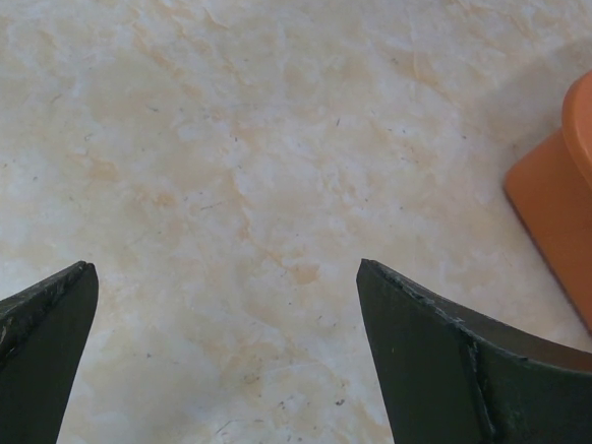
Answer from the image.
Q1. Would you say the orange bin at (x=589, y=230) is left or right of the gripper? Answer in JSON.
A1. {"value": "right"}

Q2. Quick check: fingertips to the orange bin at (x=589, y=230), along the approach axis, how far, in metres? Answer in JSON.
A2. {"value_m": 0.094}

